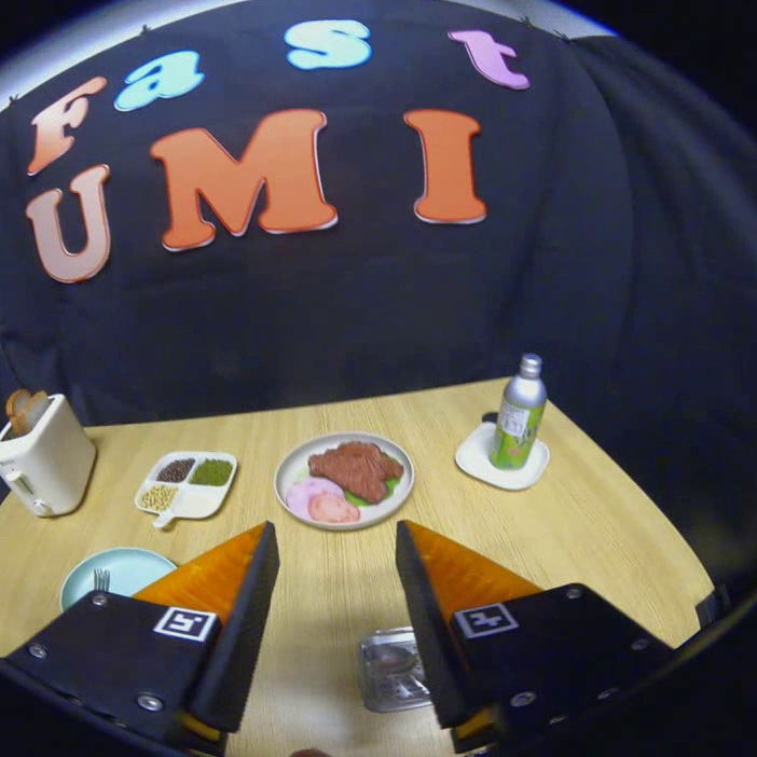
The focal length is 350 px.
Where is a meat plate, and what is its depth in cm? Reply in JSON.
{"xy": [325, 505], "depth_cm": 46.9}
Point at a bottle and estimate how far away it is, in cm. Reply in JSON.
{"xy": [526, 394], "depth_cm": 40.2}
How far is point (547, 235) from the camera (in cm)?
60.8
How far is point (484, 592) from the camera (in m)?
0.079
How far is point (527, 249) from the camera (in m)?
0.633
